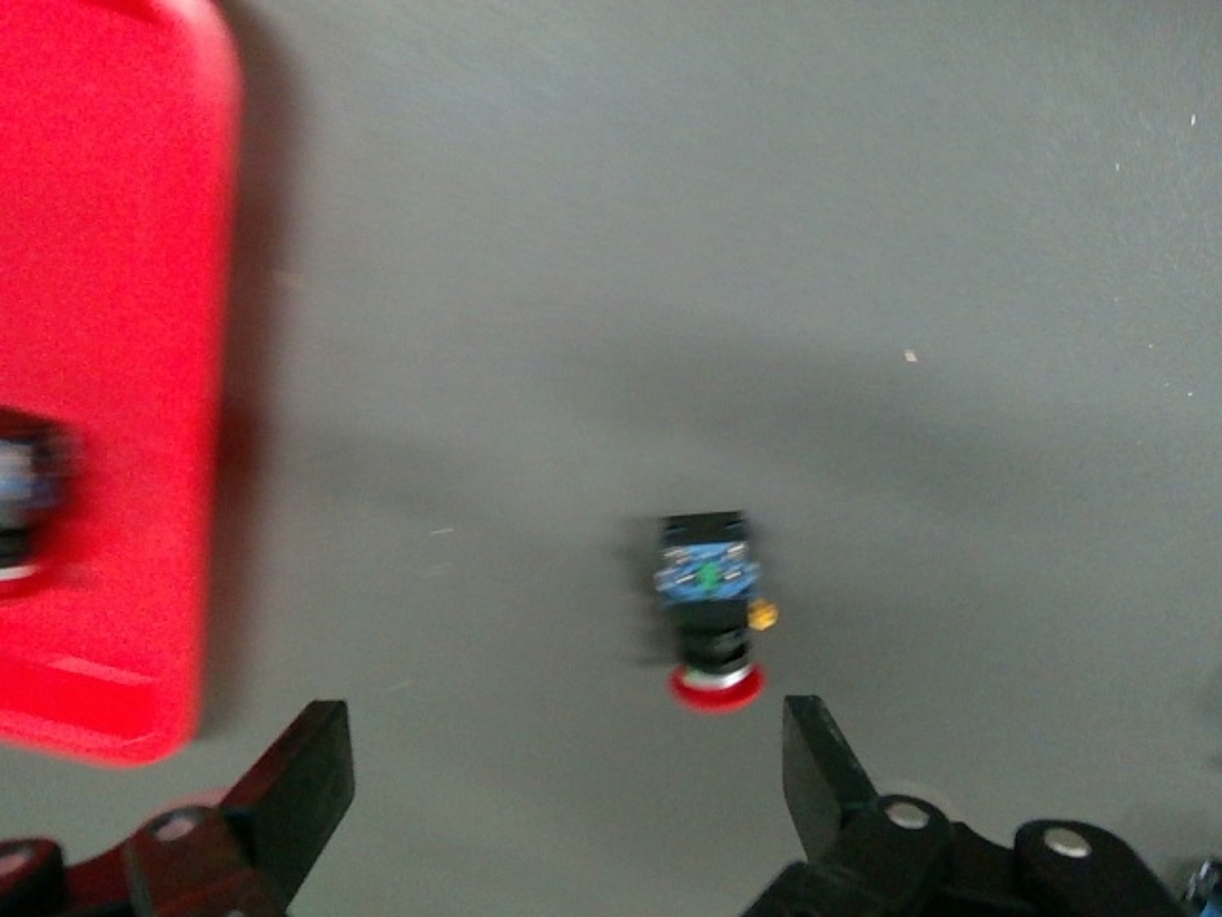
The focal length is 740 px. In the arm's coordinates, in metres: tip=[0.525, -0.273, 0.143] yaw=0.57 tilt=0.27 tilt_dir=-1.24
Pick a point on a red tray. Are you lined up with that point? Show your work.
Red tray: pixel (117, 86)
Spot straight below the gripper: (614, 492)
Gap right in the image ≈ -0.172 m
Gap up in the image ≈ 0.156 m
Image right, in the arm's axes = (cos(yaw), sin(yaw)) = (cos(0.57), sin(0.57)) = (0.842, 0.540)
Image up, in the arm's axes = (-sin(yaw), cos(yaw)) = (-0.540, 0.842)
Move = gap right × image right + gap up × image up = -0.172 × (0.842, 0.540) + 0.156 × (-0.540, 0.842) = (-0.229, 0.038) m
New position = tip + move = (0.525, -0.273) + (-0.229, 0.038) = (0.296, -0.235) m
Length of the move = √((-0.229)² + 0.038²) = 0.232 m
Lined up (within 0.02 m)? 0.232 ≥ 0.02, so no
